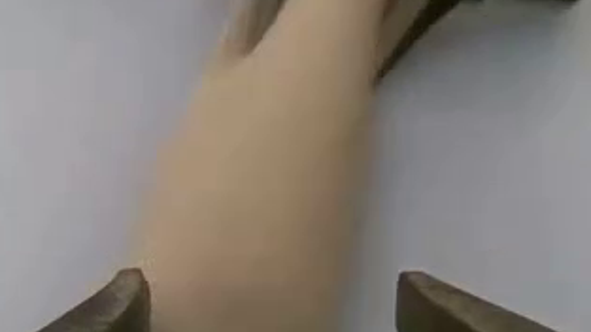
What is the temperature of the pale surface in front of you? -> Can't tell from the photo.
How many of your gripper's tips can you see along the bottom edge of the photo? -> Two gripper tips are visible along the bottom edge.
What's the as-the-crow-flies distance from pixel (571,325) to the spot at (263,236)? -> 0.095 m.
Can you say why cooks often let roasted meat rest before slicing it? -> Resting helps the meat keep more of its juices when it is cut.
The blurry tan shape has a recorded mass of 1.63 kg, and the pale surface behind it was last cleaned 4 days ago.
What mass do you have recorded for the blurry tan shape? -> The recorded mass of the blurry tan shape is 1.63 kg.
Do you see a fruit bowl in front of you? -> No, there is no fruit bowl in view.
